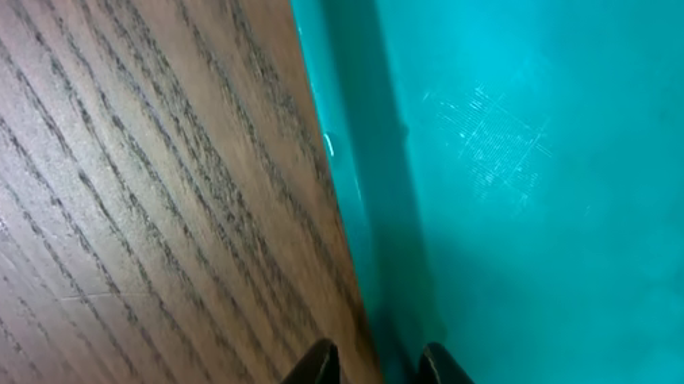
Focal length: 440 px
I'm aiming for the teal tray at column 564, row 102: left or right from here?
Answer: Right
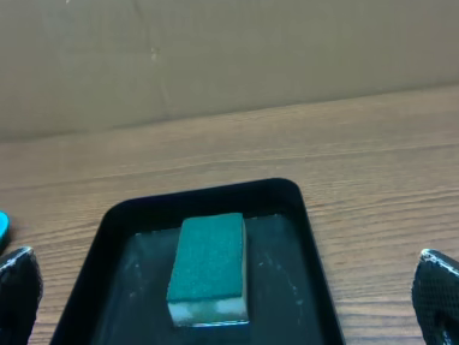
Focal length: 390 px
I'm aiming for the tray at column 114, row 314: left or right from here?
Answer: Left
